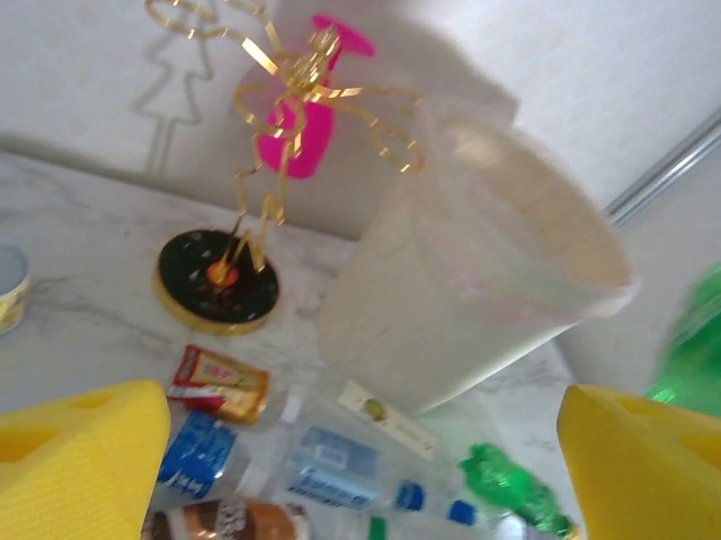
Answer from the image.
Estimate how far from the lens the surface at (x=521, y=233) is. A rough figure will do.
The surface at (x=521, y=233) sits about 14 in away.
I need the actual distance from the surface at (x=521, y=233) to the surface at (x=291, y=447), not the on-screen one. A rough figure will do.
Estimated: 11 in.
How far is the surface at (x=291, y=447) from me, looking through this camera? A rough figure will do.
The depth is 17 in.
Check: the surface at (x=190, y=443) nearer than 20 in to camera? Return a boolean.
True
Distance of the surface at (x=708, y=231) relative to the surface at (x=190, y=443)? A rough figure will do.
Best guess: 33 in.
Looking at this photo, what's the depth of the surface at (x=699, y=232)? A rough figure will do.
The surface at (x=699, y=232) sits about 29 in away.
How far apart, point to point, are the surface at (x=97, y=66) and the surface at (x=699, y=232)? A rough figure will do.
Around 36 in, point to point.
